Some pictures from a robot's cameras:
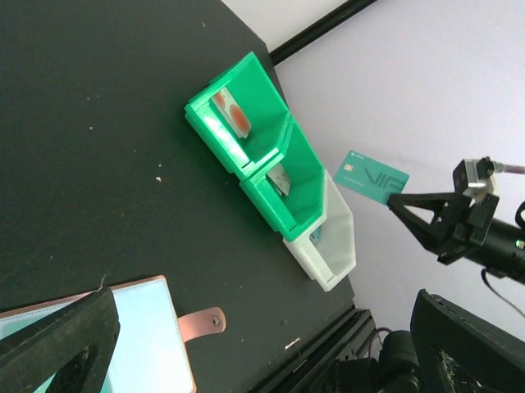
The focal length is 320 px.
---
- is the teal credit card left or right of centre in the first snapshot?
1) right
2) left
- 1) right
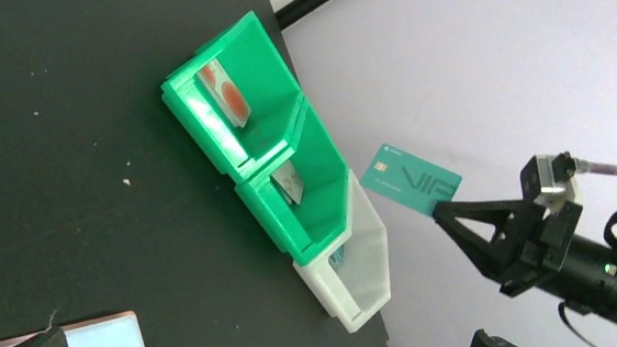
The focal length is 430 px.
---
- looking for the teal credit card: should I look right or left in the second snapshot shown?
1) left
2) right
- 2) right
